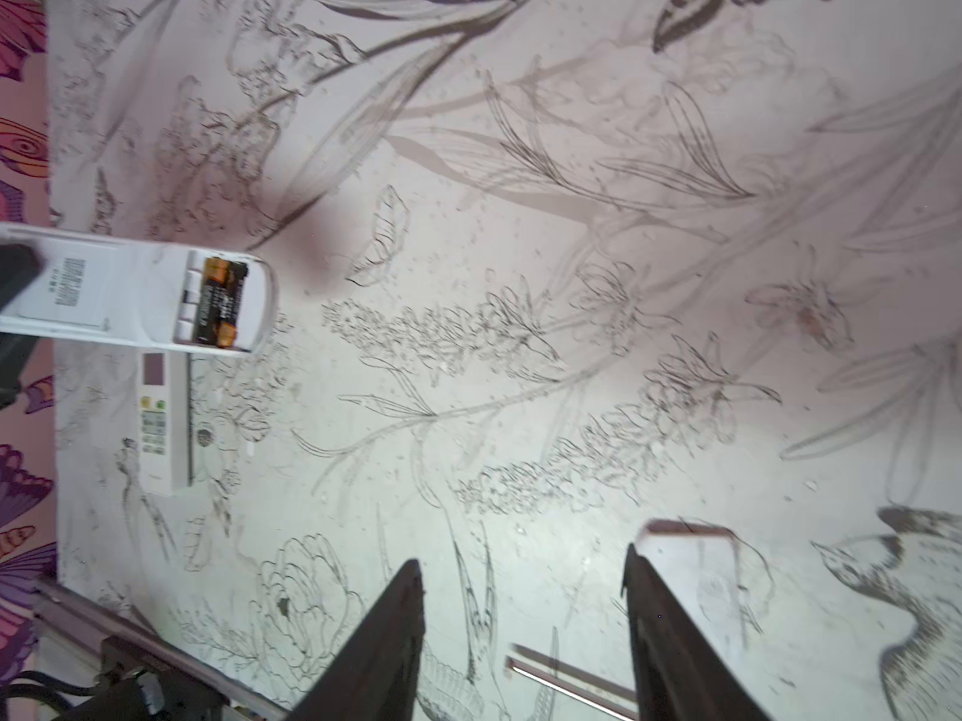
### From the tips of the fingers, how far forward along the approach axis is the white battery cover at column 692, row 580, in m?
I'd say 0.056m.

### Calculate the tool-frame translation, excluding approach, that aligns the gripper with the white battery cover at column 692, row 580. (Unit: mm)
The gripper should go 78mm right and 80mm down.

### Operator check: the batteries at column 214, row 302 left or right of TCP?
Pretty sure it's left.

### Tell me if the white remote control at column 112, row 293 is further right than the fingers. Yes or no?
No.

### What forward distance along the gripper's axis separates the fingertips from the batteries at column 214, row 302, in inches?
About 5.7in.

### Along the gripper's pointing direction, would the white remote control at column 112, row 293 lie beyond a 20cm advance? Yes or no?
No.

